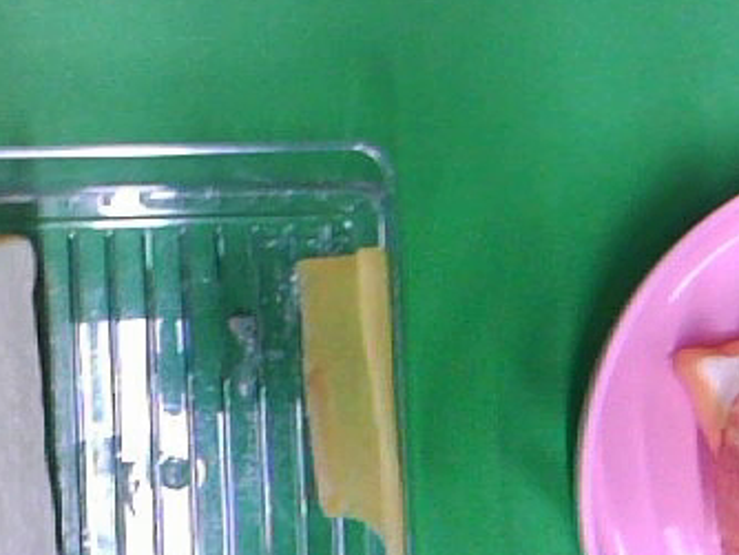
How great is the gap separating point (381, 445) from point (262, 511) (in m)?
0.09

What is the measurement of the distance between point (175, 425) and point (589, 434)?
125 millimetres

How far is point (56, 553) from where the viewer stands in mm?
334

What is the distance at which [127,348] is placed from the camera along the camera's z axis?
336mm

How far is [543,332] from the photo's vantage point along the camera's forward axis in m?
0.35

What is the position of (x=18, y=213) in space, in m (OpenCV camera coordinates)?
(-0.106, -0.019, 0.333)

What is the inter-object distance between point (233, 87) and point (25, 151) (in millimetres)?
65

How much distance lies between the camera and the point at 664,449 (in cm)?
34.7

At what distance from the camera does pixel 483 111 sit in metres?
0.34

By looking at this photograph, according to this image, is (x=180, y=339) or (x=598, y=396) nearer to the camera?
(x=598, y=396)

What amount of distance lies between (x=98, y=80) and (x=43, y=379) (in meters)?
0.09

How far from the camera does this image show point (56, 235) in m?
0.33

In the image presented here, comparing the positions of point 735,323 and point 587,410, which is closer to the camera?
point 587,410

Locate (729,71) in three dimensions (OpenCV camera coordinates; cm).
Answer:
(11.6, -6.7, 35.2)

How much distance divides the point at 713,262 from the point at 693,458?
0.06 metres

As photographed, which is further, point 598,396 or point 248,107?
point 248,107

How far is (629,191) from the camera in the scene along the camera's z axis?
349 mm

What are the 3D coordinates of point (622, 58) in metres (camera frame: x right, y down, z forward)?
(0.081, -0.070, 0.349)

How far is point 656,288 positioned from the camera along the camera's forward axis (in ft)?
1.06

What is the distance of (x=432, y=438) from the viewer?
34.5 centimetres

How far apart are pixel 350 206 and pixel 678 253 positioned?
0.10 m
